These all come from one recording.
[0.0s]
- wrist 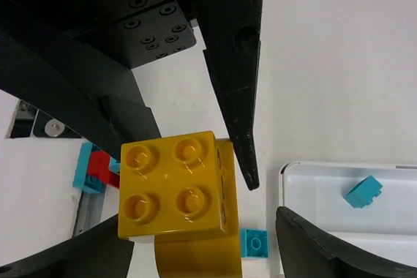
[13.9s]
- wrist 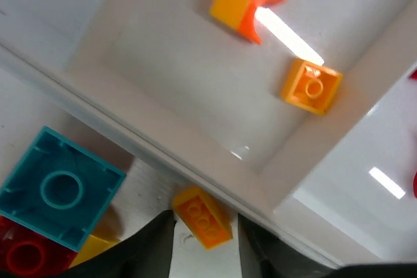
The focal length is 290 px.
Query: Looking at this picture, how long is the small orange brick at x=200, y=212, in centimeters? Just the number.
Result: 3
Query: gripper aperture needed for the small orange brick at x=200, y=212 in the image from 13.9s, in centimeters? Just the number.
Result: 2
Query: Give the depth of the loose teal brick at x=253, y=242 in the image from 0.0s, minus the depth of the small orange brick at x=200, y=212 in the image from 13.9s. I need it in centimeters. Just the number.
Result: 19
